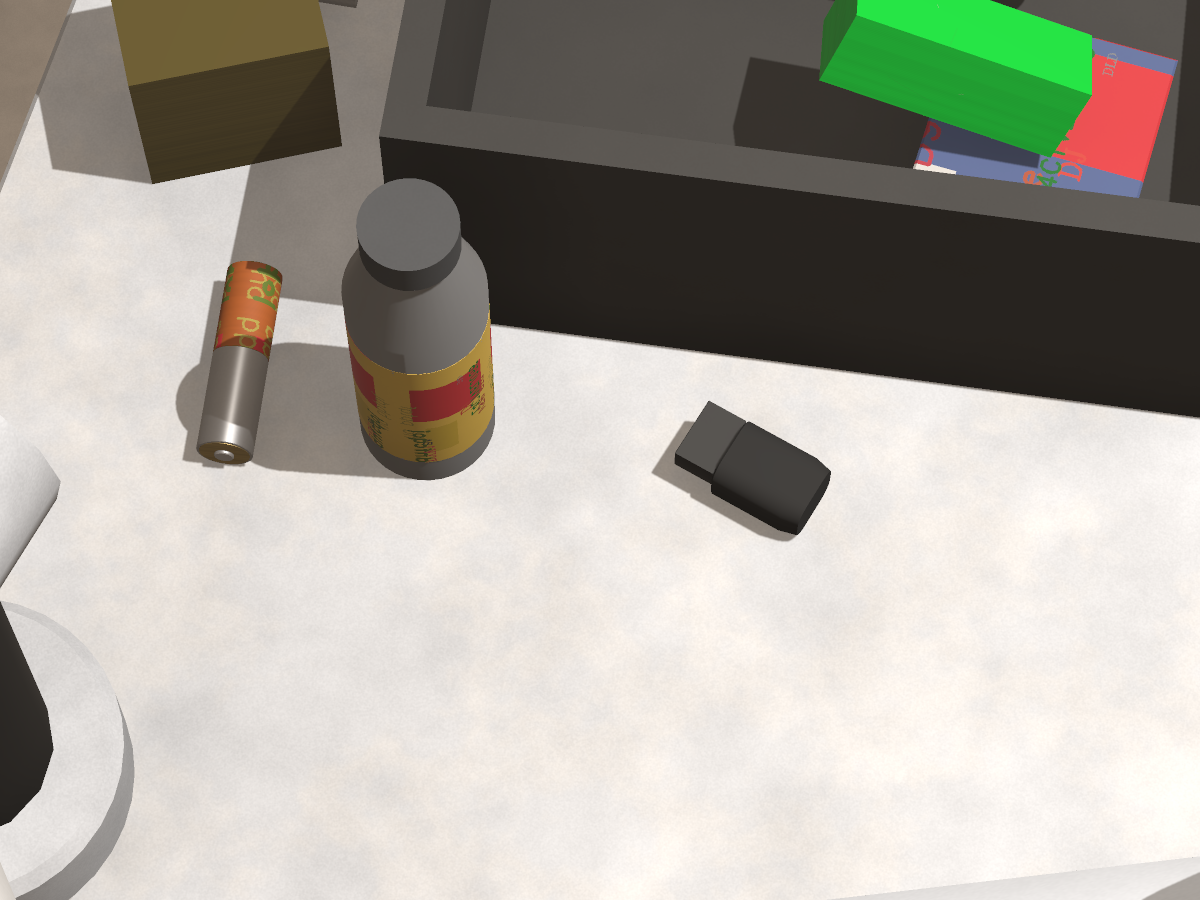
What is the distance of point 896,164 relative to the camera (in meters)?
1.14

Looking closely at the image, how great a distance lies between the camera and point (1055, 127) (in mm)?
1095

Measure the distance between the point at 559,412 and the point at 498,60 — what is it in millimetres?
131

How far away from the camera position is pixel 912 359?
3.617ft

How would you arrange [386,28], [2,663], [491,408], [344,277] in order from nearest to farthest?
1. [2,663]
2. [344,277]
3. [491,408]
4. [386,28]

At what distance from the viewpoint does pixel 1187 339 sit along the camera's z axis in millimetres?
1061

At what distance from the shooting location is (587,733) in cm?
106.7

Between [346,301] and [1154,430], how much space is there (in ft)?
0.90

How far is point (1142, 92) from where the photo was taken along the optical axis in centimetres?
112.5

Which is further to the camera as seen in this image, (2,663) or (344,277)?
(344,277)

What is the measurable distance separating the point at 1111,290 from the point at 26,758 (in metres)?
0.35

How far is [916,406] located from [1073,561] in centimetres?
7.2

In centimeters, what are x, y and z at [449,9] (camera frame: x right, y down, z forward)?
(-4.6, -13.5, 104.7)

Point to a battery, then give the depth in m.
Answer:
(239, 363), 1.097 m

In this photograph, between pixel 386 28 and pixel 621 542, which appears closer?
pixel 621 542

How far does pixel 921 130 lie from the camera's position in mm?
1149

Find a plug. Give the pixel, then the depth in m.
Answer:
[753,469], 1.081 m

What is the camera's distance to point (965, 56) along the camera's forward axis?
1.08 m

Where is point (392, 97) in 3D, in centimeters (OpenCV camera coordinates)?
(-6.2, -10.5, 102.0)
